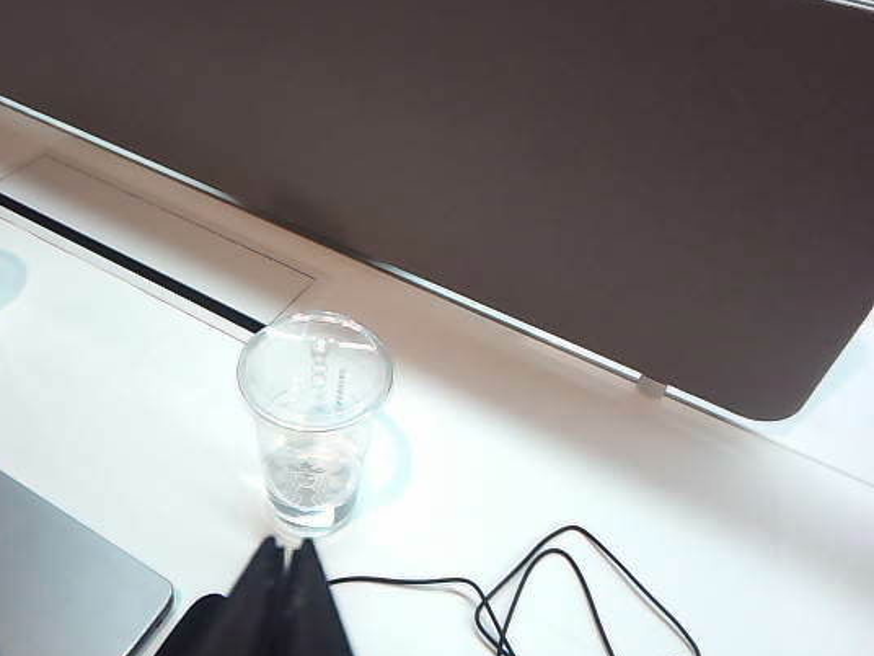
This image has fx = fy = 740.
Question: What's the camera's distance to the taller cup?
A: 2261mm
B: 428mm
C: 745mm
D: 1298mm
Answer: B

